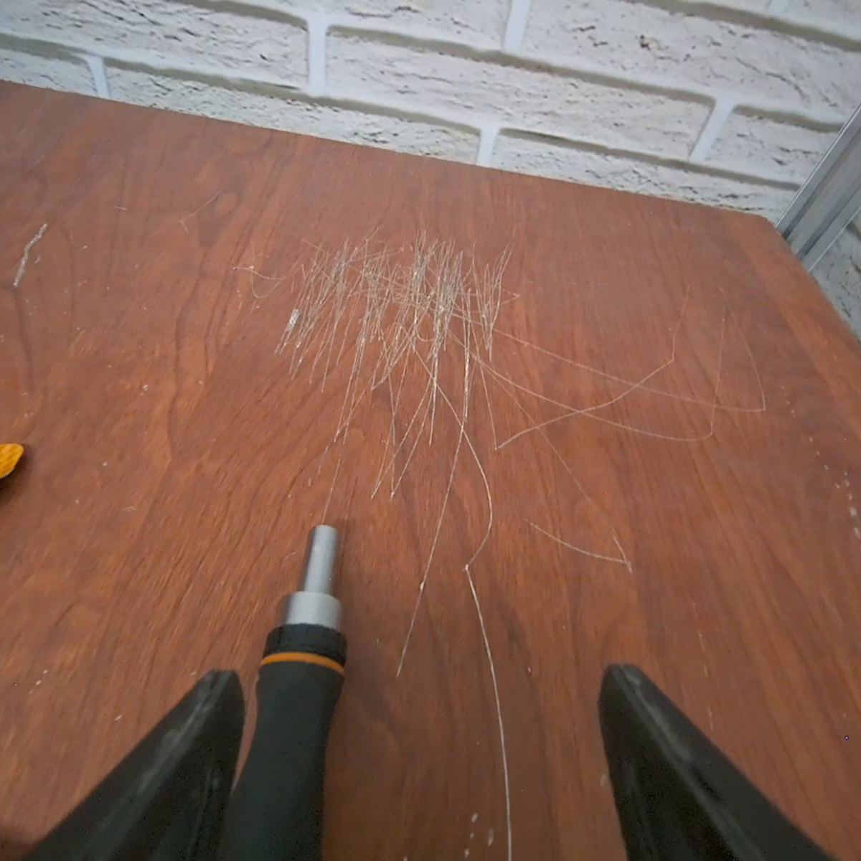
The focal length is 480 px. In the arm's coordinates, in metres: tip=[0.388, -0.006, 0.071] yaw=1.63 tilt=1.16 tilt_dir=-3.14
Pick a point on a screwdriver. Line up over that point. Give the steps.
Screwdriver: pixel (298, 708)
Where the gripper would land: (406, 750)
Gap right in the picture ≈ -0.029 m
Gap up in the picture ≈ 0.004 m
Picture right, in the arm's axes = (cos(yaw), sin(yaw)) = (cos(1.63), sin(1.63)) = (-0.059, 0.998)
Picture up, in the arm's axes = (-sin(yaw), cos(yaw)) = (-0.998, -0.059)
Move = gap right * picture right + gap up * picture up = -0.029 * (-0.059, 0.998) + 0.004 * (-0.998, -0.059) = (-0.002, -0.029) m
Goal = tip + move = (0.388, -0.006) + (-0.002, -0.029) = (0.386, -0.035) m
Length of the move = sqrt((-0.002)^2 + (-0.029)^2) = 0.029 m
Lined up to begin with (within 0.02 m)? 0.029 >= 0.02, so no
